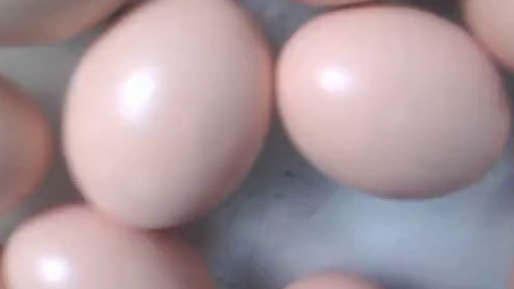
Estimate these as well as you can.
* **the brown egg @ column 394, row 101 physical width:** 4.6cm
